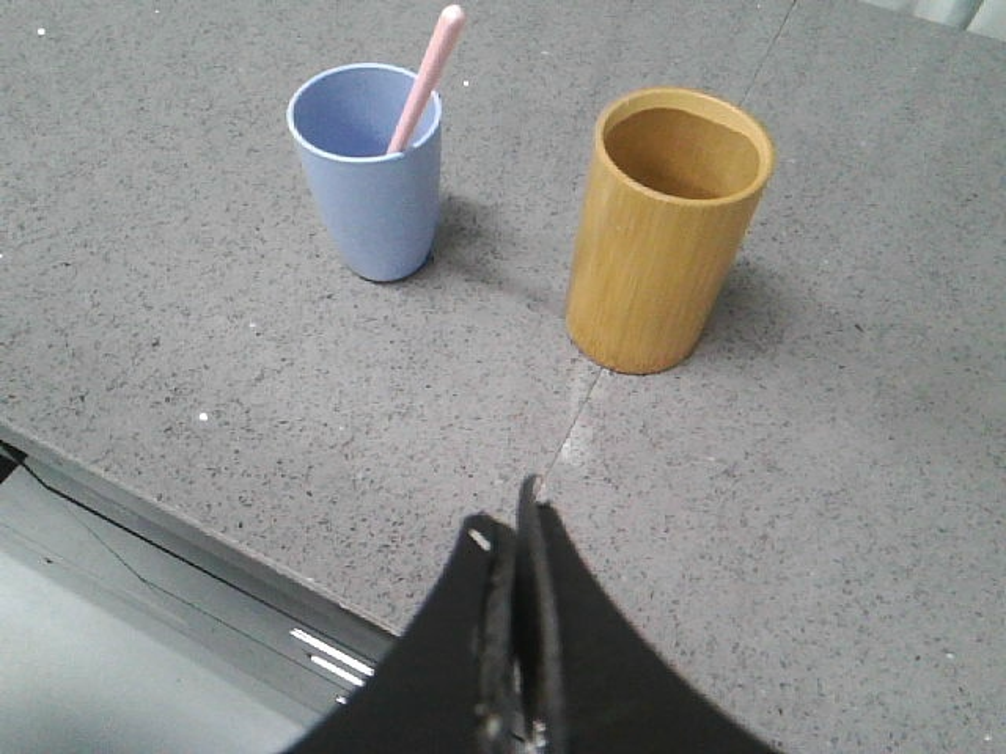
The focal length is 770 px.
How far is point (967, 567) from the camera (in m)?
0.376
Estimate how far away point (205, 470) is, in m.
0.394
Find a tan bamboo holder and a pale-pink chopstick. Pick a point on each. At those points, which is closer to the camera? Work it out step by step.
Tan bamboo holder: pixel (682, 161), depth: about 39.9 cm
Pale-pink chopstick: pixel (414, 109), depth: about 34.8 cm
Comparison: 34.8 < 39.9
Answer: pale-pink chopstick
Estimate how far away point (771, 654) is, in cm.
35.0
